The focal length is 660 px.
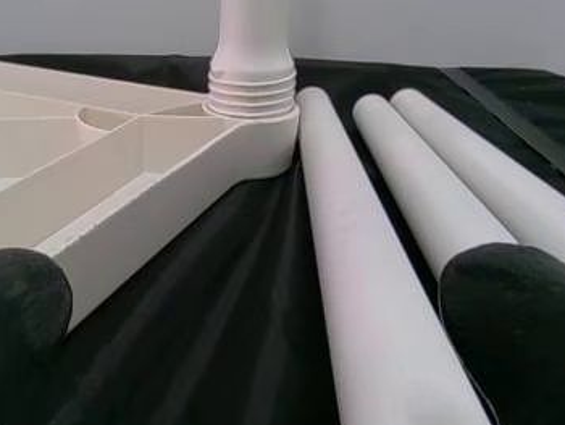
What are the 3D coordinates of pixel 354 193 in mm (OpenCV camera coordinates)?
(28, -8, 274)

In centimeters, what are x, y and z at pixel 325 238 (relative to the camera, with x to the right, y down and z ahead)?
(1.5, 0.9, 24.6)

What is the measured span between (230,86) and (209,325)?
5.79 inches

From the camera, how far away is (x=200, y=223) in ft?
1.004

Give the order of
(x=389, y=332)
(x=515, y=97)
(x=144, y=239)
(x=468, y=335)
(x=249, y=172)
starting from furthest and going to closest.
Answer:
(x=515, y=97) > (x=249, y=172) > (x=144, y=239) > (x=389, y=332) > (x=468, y=335)

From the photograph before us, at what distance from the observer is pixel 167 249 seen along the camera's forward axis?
0.925 feet

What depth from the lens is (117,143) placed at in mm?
311

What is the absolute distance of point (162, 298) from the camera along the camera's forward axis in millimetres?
250

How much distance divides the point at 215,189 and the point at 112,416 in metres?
0.145

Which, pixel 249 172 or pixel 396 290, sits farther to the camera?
pixel 249 172

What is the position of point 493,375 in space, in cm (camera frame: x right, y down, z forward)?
(2.7, 2.2, 9.1)

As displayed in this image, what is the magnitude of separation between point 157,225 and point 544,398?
0.651 ft

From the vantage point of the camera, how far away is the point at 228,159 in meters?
0.324

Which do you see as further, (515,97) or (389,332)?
(515,97)

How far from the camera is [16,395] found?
76mm

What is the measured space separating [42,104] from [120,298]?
0.158 metres

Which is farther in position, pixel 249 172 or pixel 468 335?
pixel 249 172

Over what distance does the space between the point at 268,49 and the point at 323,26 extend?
0.270 metres

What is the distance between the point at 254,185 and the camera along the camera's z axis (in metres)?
0.346

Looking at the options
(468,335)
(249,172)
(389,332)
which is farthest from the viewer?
(249,172)

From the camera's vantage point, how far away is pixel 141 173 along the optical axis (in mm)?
335

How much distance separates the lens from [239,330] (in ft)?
0.771

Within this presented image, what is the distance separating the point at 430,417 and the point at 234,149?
0.684ft
